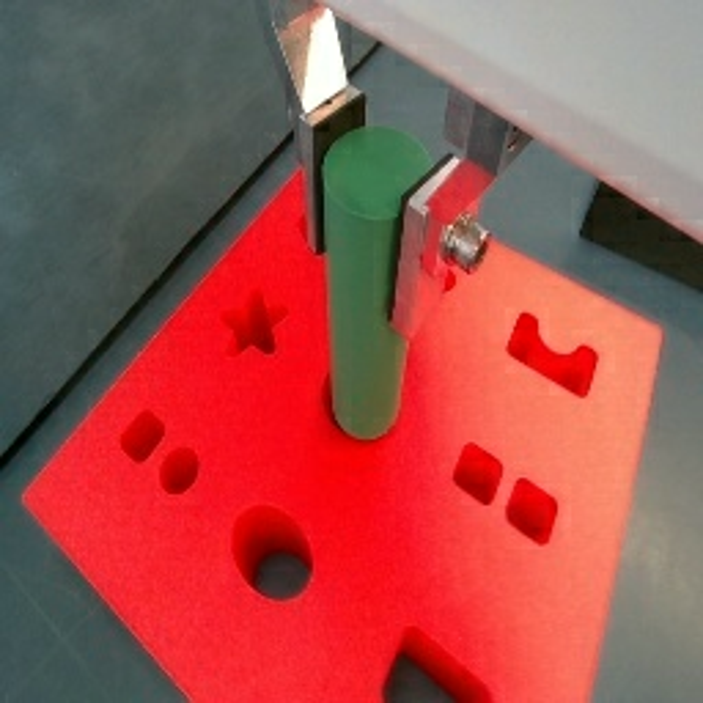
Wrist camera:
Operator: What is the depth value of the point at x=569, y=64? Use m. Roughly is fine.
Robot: 0.06 m
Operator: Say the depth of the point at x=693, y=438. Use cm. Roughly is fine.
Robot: 25 cm
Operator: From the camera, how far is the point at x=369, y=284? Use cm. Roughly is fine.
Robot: 14 cm
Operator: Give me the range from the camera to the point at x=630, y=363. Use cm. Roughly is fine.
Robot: 22 cm
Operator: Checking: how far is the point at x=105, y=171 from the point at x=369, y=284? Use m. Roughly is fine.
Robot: 0.24 m
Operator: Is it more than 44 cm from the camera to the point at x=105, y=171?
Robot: no
